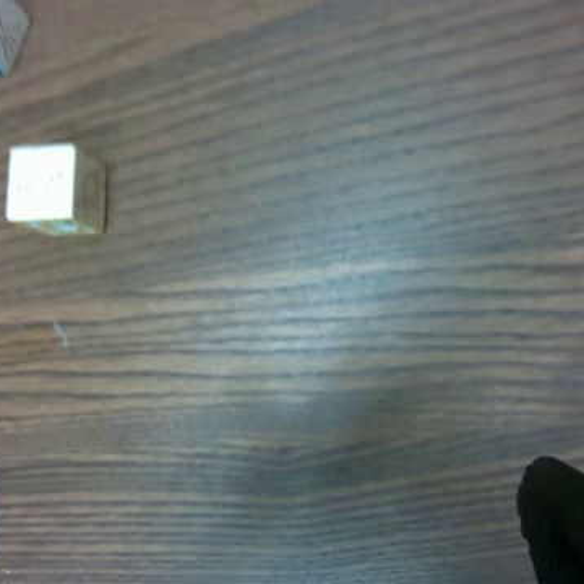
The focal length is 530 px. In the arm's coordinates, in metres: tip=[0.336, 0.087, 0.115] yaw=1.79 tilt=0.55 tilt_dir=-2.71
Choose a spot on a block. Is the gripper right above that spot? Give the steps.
Block: at (55, 177)
Spot straight below the gripper: (308, 407)
Offset right in the picture ≈ -0.099 m
Offset up in the picture ≈ 0.092 m
Picture right, in the arm's axes = (cos(yaw), sin(yaw)) = (cos(1.79), sin(1.79)) = (-0.217, 0.976)
Picture up, in the arm's axes = (-sin(yaw), cos(yaw)) = (-0.976, -0.217)
Move = offset right × picture right + offset up × picture up = -0.099 × (-0.217, 0.976) + 0.092 × (-0.976, -0.217) = (-0.068, -0.117) m
Goal = tip + move = (0.336, 0.087) + (-0.068, -0.117) = (0.268, -0.030) m
Distance to move = √((-0.068)² + (-0.117)²) = 0.135 m
Lined up (within 0.02 m)? 0.135 ≥ 0.02, so no
